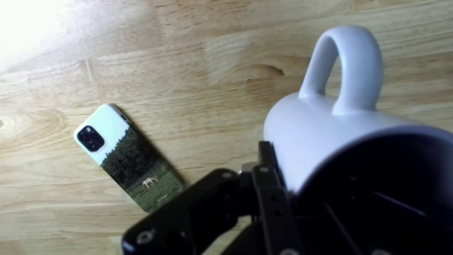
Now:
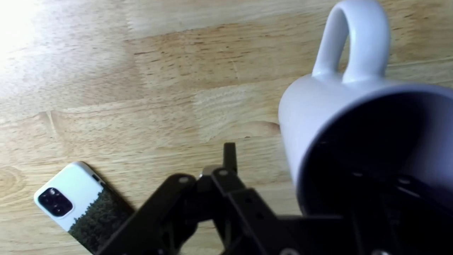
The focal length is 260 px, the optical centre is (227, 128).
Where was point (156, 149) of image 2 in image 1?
[173, 92]
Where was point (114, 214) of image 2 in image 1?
[138, 149]
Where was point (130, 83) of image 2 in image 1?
[152, 33]
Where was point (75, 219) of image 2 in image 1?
[106, 153]
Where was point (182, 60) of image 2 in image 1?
[195, 11]
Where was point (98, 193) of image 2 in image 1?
[125, 130]
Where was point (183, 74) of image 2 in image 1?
[195, 23]
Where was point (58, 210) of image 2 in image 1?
[93, 146]
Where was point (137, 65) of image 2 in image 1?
[158, 16]
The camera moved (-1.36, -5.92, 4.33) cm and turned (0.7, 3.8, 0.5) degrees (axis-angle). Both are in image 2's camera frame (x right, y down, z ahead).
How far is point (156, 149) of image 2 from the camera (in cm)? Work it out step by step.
Match in image 1: (173, 92)
Lens distortion: small
With the camera's turn undone = (173, 92) rotated by (-0.7, -3.8, -0.5) degrees = (155, 95)
Shift in y = 95 - 149 = -54 px
Pixels from centre = 95 - 128 = -33 px
Depth = (focal length * move down - pixels from centre * move ahead) / shift = (260 * (-5.92) - (-33) * 4.33) / (-54) = (-1539.2 - (-142.89)) / (-54) = -1396.31 / (-54) = 25.9 cm
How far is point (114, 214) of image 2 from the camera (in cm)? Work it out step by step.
Match in image 1: (138, 149)
Lens distortion: small
With the camera's turn undone = (138, 149) rotated by (-0.7, -3.8, -0.5) degrees = (118, 154)
Shift in y = 154 - 214 = -60 px
Pixels from centre = 154 - 128 = 26 px
Depth = (focal length * move down - pixels from centre * move ahead) / shift = (260 * (-5.92) - 26 * 4.33) / (-60) = (-1539.2 - 112.58) / (-60) = -1651.78 / (-60) = 27.5 cm
